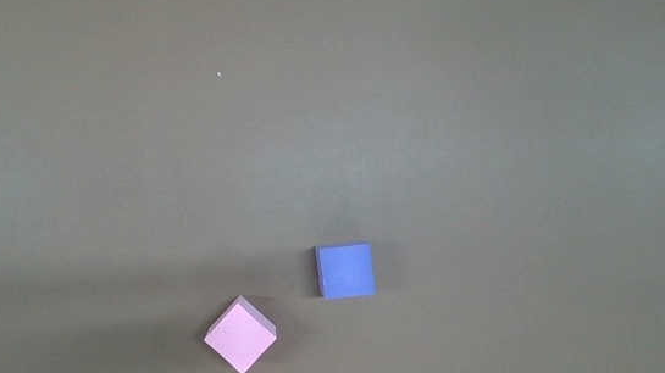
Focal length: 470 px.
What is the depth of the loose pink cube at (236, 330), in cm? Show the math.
True size: about 6.7 cm
Edges: (220, 316), (262, 354)
Size in the image = sqrt((262 - 220)^2 + (354 - 316)^2) = 57 px
Distance = focal length * true size / size in the image = 470 * 6.7 / 57 = 55.2 cm
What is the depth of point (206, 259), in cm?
60.6
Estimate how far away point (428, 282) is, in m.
0.61
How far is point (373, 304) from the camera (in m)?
0.61
